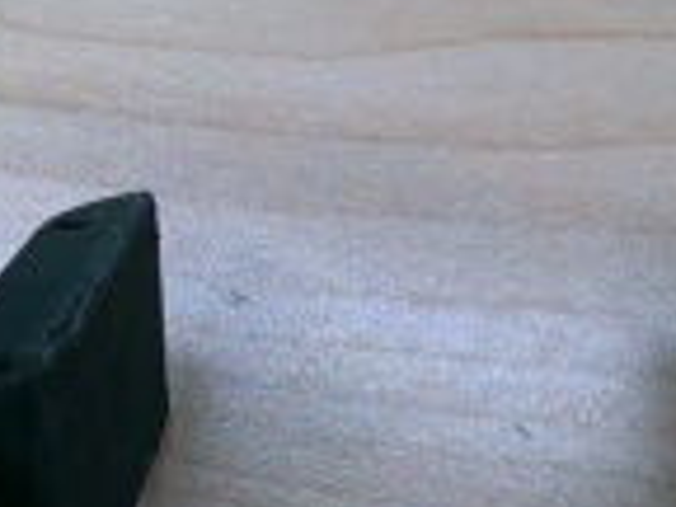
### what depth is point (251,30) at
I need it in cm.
13 cm

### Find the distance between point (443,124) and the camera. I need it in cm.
12 cm

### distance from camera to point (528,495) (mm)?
102 mm

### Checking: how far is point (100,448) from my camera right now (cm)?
8 cm

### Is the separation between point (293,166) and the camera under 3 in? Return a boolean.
false

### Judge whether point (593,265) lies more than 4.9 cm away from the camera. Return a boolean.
true

